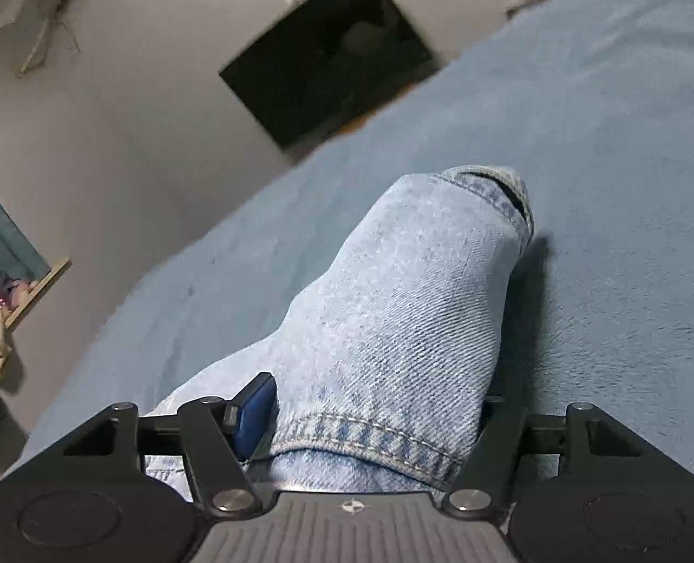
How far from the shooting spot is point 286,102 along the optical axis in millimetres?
1674

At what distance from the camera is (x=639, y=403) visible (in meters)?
0.136

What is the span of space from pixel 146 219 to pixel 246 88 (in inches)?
45.37

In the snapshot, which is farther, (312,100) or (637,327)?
(312,100)

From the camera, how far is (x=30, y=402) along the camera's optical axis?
1.567 m

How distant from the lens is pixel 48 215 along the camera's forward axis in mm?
1876

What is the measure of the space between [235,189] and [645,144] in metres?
2.166

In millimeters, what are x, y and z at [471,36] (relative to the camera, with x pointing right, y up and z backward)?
(511, 1017, -1400)

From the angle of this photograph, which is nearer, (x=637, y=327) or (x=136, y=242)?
(x=637, y=327)

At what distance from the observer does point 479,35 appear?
1390mm

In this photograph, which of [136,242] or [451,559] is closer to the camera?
[451,559]

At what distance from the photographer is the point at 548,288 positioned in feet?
0.693

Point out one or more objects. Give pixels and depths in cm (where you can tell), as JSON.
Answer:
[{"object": "shelf", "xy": [36, 288], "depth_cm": 174.5}, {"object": "jeans", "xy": [404, 304]}, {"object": "blanket", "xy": [648, 180], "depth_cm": 21.2}, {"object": "black screen", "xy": [328, 55], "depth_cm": 150.5}]

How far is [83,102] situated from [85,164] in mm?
451

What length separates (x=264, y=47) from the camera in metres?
1.535

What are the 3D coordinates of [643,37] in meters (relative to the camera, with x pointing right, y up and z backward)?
(0.352, 0.295, -0.319)

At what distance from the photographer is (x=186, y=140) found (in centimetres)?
207.5

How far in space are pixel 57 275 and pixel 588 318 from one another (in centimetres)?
241.8
